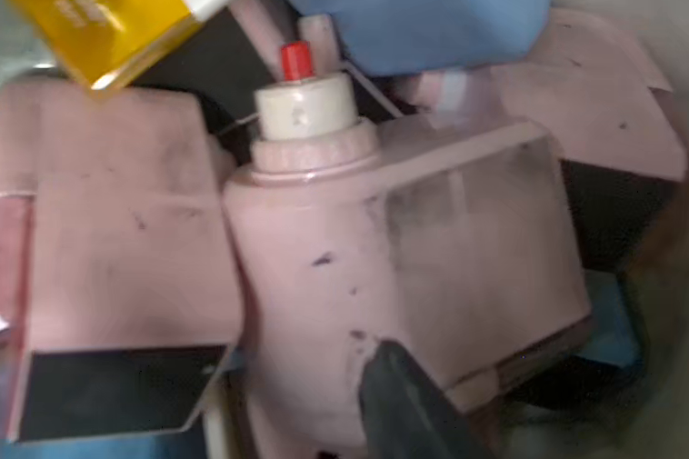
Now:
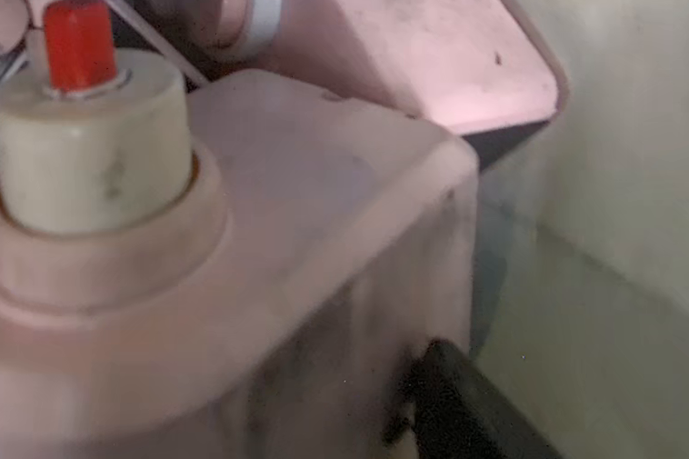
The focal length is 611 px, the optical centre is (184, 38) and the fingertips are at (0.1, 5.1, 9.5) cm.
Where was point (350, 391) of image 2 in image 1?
[460, 239]
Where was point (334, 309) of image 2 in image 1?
[437, 183]
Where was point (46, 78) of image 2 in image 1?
[282, 77]
